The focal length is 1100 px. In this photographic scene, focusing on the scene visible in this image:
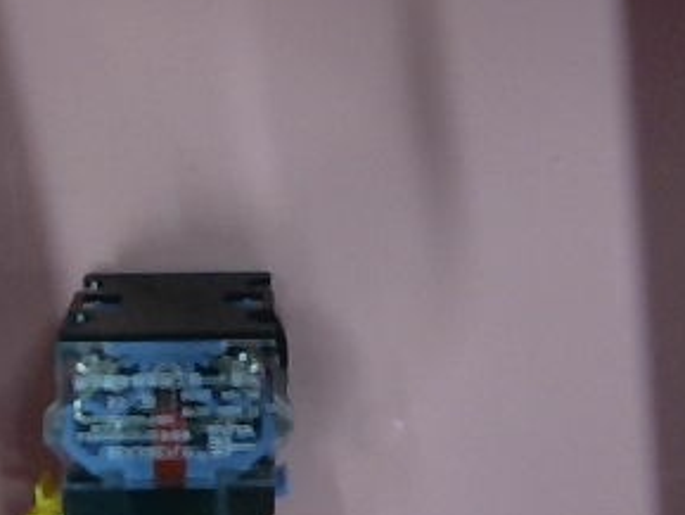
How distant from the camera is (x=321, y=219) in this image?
0.19 metres

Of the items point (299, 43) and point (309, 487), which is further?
point (309, 487)

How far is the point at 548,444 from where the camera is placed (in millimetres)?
205

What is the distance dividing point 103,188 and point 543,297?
7.8 cm

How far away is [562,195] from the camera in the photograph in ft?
0.62

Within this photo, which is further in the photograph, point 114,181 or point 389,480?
point 389,480

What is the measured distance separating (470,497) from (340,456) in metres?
0.03

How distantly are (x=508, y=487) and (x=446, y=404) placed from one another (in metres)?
0.02

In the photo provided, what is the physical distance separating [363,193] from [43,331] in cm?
6.0

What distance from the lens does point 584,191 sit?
0.19m

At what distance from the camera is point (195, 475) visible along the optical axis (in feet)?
0.55

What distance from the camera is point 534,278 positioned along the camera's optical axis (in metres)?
0.19

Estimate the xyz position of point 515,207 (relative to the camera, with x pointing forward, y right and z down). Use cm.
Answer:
(18.9, 2.9, -0.9)

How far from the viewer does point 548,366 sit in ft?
0.66

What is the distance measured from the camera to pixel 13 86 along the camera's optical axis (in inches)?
6.84

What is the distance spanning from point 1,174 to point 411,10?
0.237ft

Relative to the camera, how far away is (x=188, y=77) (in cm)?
17.6

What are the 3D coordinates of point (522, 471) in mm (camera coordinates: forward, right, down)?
(206, 32, 39)

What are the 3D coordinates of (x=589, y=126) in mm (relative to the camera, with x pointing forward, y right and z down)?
(186, 41, -22)

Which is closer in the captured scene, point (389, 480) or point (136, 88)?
point (136, 88)
